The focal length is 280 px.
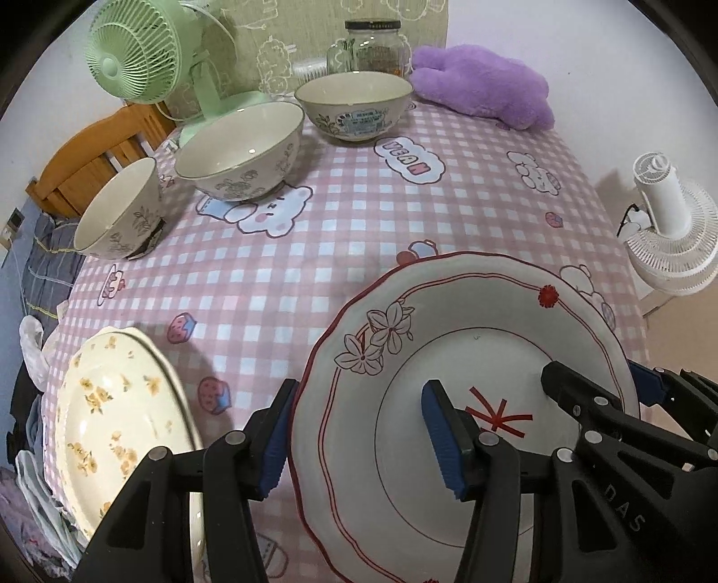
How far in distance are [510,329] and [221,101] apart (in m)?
0.502

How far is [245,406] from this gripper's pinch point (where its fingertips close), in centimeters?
9.1

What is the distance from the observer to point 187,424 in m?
0.125

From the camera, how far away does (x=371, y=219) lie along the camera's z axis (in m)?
0.224

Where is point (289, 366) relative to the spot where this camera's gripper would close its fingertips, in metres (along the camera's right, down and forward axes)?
(-0.048, 0.001, 0.047)

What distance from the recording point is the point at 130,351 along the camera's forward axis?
14.0 centimetres

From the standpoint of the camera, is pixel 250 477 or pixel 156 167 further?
pixel 156 167

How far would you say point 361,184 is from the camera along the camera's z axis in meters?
0.242

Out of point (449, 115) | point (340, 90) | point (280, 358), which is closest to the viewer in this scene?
point (280, 358)

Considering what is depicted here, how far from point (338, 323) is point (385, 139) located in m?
0.266

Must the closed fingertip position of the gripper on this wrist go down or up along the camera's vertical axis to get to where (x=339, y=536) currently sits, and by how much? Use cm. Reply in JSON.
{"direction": "down", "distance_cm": 4.6}

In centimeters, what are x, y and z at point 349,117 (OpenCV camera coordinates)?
(-1.2, -18.2, 20.9)

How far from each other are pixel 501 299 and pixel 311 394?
4.09 inches

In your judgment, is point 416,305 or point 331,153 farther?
point 331,153

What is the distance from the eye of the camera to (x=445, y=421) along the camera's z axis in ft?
0.290

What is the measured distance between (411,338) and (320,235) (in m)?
0.131

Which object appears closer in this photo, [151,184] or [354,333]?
[354,333]

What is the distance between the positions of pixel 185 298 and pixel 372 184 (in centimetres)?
19.9

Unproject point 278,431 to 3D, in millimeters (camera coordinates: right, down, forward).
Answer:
(-29, 41, 86)

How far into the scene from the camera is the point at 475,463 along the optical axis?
6.9 centimetres

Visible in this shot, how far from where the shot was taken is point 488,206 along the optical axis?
0.228 metres

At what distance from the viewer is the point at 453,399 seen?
0.125m

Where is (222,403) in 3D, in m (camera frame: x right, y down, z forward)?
(-0.097, 0.063, 0.168)

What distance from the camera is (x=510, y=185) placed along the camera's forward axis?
0.790 ft

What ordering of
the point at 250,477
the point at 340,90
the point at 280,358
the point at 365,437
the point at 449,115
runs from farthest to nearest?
the point at 449,115, the point at 340,90, the point at 280,358, the point at 365,437, the point at 250,477

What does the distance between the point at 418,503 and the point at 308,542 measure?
9.0cm

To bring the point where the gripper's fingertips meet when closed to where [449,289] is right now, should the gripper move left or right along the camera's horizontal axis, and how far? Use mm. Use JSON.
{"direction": "right", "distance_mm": 43}
